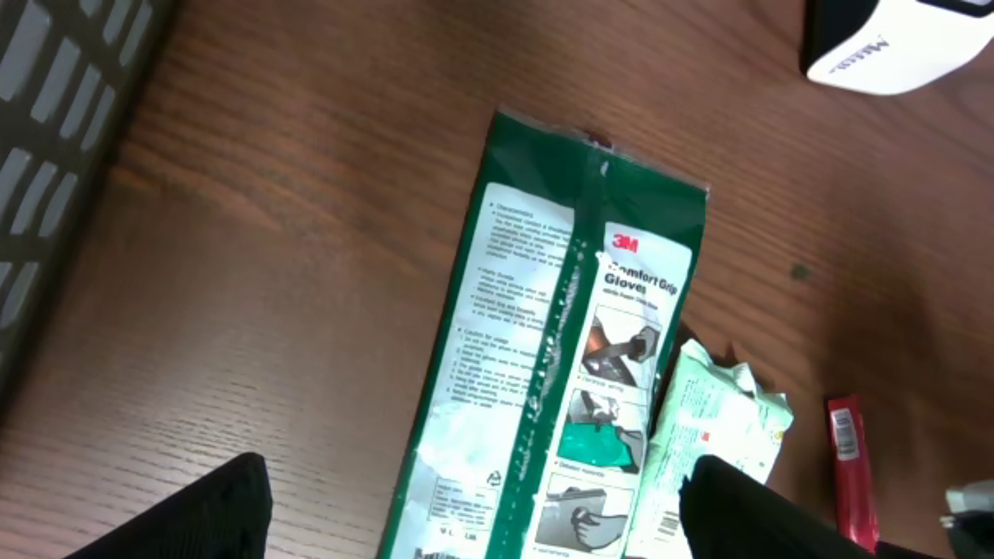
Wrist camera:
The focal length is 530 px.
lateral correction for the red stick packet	25.6cm to the right
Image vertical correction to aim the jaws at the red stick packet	Down
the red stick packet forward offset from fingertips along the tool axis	18.1cm
